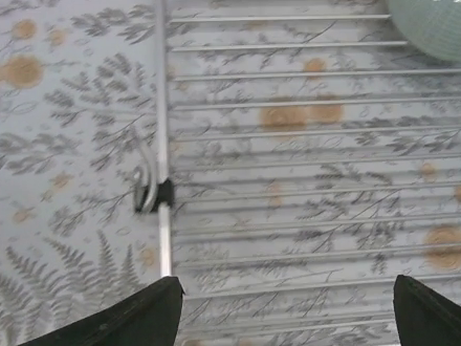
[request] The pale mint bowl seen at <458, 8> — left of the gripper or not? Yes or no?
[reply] no
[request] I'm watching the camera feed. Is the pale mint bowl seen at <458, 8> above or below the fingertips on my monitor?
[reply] In the shot, the pale mint bowl seen at <458, 8> is above the fingertips.
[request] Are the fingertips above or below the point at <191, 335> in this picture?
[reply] In the picture, the fingertips are above the point at <191, 335>.
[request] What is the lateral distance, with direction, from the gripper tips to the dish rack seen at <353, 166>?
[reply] Measured left/right from the fingertips, the dish rack seen at <353, 166> sits 5.5cm to the right.
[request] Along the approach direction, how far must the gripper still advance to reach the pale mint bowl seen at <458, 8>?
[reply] The fingertips would draw level with the pale mint bowl seen at <458, 8> after a forward move of 23.0cm.
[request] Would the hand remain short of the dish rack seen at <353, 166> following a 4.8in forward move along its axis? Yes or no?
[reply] yes
